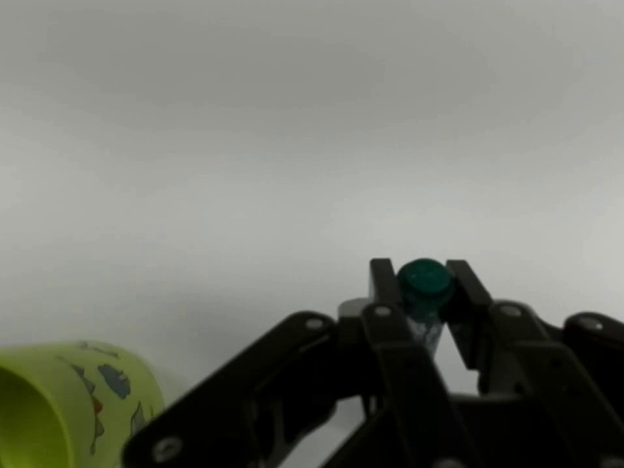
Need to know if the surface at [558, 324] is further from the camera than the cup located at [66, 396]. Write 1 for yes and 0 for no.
1
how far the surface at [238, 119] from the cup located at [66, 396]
Around 16.6 cm, point to point.
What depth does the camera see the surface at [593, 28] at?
I'd say 28.4 cm.
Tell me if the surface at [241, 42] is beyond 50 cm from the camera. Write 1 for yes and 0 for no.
0
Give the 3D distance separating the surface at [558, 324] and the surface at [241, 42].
I'd say 24.2 cm.
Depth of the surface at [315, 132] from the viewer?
That's 27.4 cm.
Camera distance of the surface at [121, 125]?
Its depth is about 27.3 cm.
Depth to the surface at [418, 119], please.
Approximately 27.6 cm.
